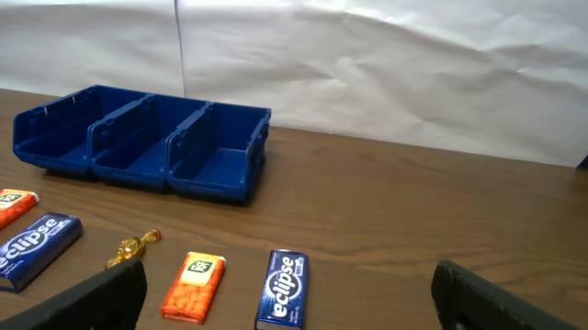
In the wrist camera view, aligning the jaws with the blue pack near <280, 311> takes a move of 1.1 cm to the left and 14.2 cm down.
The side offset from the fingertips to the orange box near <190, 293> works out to 9.0 cm to the left.
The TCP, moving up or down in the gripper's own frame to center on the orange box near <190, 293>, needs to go 14.5 cm down.
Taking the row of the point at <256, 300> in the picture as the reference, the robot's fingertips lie above it.
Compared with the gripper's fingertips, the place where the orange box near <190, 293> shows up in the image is lower.
